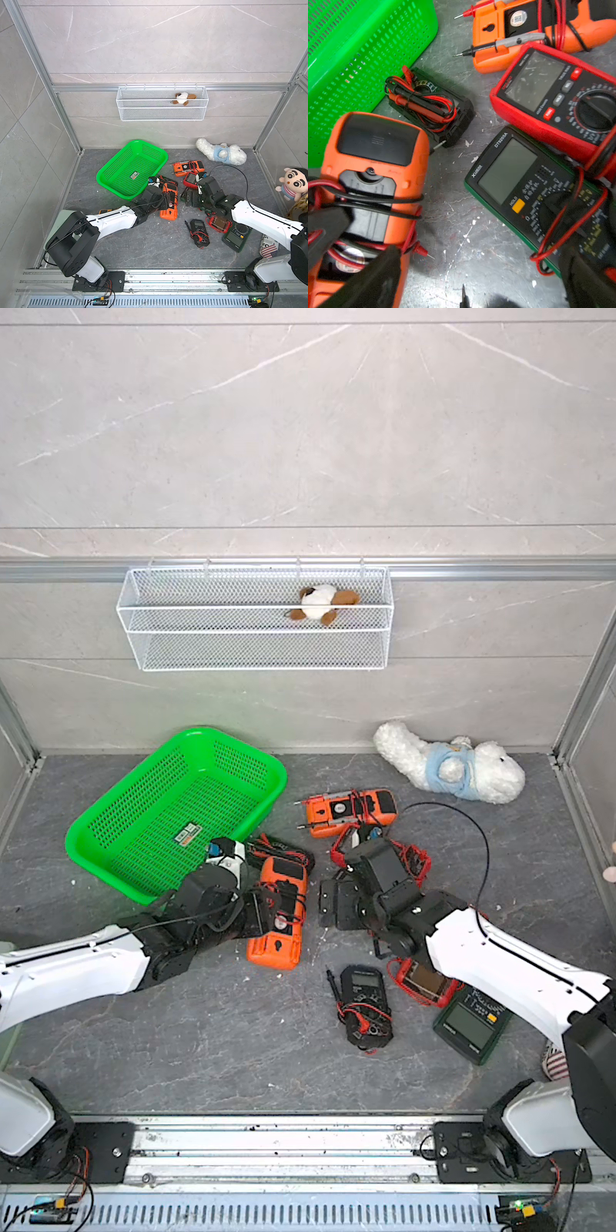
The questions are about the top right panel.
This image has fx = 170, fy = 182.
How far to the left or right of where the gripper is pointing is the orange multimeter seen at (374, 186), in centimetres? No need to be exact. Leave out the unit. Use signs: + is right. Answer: -9
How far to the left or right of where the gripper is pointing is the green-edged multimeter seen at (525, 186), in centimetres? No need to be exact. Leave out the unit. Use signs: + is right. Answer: 4
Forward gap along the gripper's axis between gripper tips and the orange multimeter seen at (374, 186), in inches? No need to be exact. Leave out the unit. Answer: 2
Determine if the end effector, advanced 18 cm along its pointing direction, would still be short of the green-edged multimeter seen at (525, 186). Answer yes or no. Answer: no
